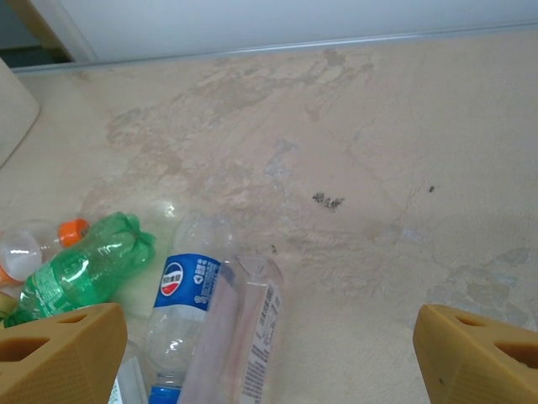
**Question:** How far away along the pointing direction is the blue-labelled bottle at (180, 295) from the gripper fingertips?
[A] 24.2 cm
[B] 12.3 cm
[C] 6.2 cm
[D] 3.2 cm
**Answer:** B

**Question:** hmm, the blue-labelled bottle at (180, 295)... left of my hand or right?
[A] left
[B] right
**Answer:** A

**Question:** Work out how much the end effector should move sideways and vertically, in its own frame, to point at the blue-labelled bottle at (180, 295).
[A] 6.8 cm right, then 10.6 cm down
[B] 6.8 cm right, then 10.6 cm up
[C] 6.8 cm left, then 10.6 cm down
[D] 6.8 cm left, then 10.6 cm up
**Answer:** C

